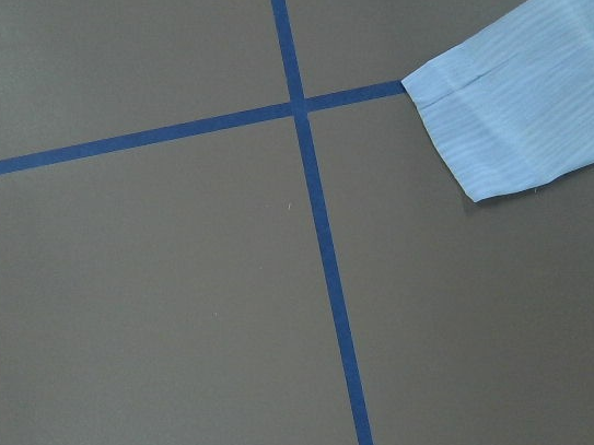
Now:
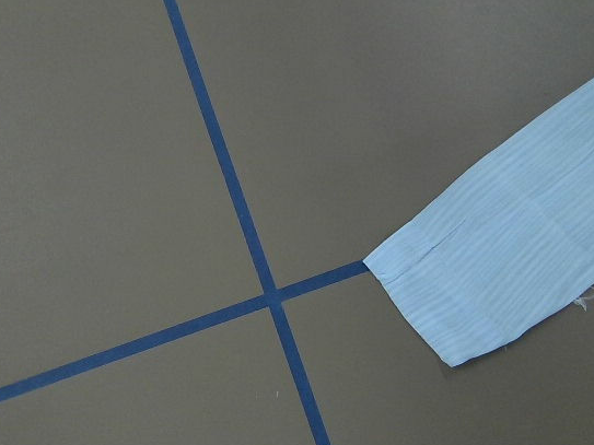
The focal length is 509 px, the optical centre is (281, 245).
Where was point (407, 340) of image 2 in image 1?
[434, 170]
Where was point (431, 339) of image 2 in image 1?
[459, 172]
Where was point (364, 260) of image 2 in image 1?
[403, 81]
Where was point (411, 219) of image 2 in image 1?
[461, 42]
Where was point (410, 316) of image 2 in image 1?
[441, 145]
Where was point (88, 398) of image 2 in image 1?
[90, 184]
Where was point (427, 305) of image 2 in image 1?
[461, 136]
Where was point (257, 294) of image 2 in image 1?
[283, 101]
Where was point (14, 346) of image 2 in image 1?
[17, 119]
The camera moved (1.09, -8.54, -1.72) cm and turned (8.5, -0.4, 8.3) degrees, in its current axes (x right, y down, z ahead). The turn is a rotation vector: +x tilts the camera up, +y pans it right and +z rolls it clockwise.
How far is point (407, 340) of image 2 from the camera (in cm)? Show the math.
Same point in image 1: (434, 170)
Lens distortion: small
With the camera's turn undone = (434, 170) rotated by (-8.5, 0.4, -8.3) degrees = (429, 224)
Disparity in y = 224 - 340 = -116 px
Pixels from centre = 224 - 245 = -21 px
Depth = (focal length × move down - pixels from centre × move ahead) / disparity = (509 × (-8.54) - (-21) × (-1.72)) / (-116) = (-4346.86 - 36.12) / (-116) = -4382.98 / (-116) = 37.8 cm
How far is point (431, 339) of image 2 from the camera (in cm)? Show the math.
Same point in image 1: (459, 172)
Lens distortion: small
With the camera's turn undone = (459, 172) rotated by (-8.5, 0.4, -8.3) degrees = (454, 223)
Disparity in y = 223 - 339 = -116 px
Pixels from centre = 223 - 245 = -22 px
Depth = (focal length × move down - pixels from centre × move ahead) / disparity = (509 × (-8.54) - (-22) × (-1.72)) / (-116) = (-4346.86 - 37.84) / (-116) = -4384.7 / (-116) = 37.8 cm
